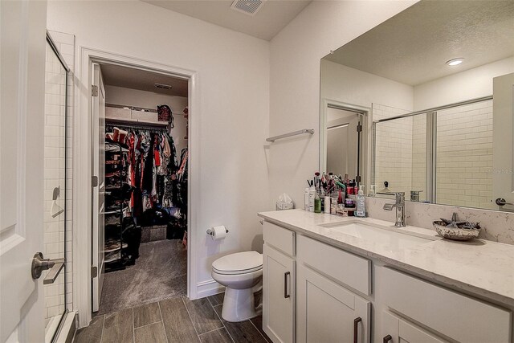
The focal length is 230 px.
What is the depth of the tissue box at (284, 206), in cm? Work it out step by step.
Edge pixels: (275, 206), (294, 205)
True span ≈ 17.6 cm
Apparent span = √((294 - 275)² + (206 - 205)²) = 19 px
Distance from the camera = focal length · true span / apparent span = 230 · 17.6 / 19 = 213.1 cm
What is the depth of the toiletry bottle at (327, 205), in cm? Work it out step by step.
Edge pixels: (327, 195), (327, 213)
True span ≈ 13.7 cm
Apparent span = 213 - 195 = 18 px
Distance from the camera = focal length · true span / apparent span = 230 · 13.7 / 18 = 175.1 cm
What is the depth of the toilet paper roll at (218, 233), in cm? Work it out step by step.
Edge pixels: (211, 232), (227, 232)
True span ≈ 15.5 cm
Apparent span = 227 - 211 = 16 px
Distance from the camera = focal length · true span / apparent span = 230 · 15.5 / 16 = 222.8 cm
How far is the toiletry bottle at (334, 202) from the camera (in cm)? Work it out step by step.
Edge pixels: (334, 186), (334, 214)
True span ≈ 20.9 cm
Apparent span = 214 - 186 = 28 px
Distance from the camera = focal length · true span / apparent span = 230 · 20.9 / 28 = 171.7 cm
